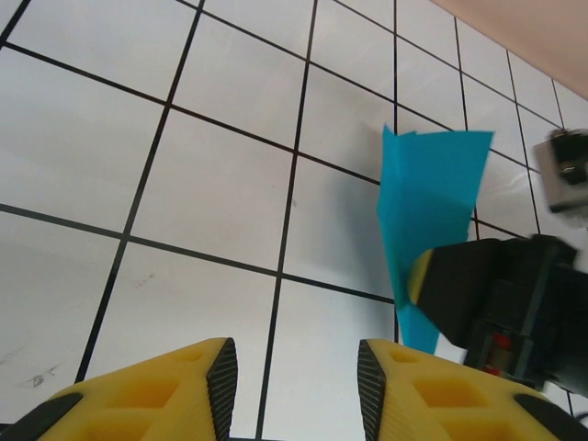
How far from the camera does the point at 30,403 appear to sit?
0.557ft

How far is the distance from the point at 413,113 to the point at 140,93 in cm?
26.1

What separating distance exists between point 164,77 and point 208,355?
9.22 inches

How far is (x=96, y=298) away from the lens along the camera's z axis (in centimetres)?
19.5

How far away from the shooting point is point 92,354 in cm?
18.6

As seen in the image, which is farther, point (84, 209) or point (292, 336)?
point (292, 336)

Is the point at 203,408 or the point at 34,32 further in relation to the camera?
the point at 34,32

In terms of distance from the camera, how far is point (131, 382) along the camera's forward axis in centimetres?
7.0

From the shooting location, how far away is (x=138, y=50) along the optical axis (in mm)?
257

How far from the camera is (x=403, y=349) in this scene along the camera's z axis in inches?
3.23

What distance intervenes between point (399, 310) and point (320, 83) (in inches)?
8.20

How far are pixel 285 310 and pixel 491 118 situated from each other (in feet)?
1.19

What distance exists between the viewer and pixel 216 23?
0.30 metres

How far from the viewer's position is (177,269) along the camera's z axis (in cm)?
21.9

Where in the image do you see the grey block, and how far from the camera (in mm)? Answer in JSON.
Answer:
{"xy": [570, 170], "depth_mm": 172}

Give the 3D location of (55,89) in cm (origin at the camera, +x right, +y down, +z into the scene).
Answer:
(-14.6, -8.2, 22.3)

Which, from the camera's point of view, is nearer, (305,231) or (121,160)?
(121,160)

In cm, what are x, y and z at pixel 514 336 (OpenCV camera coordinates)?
(9.3, 4.8, 15.1)
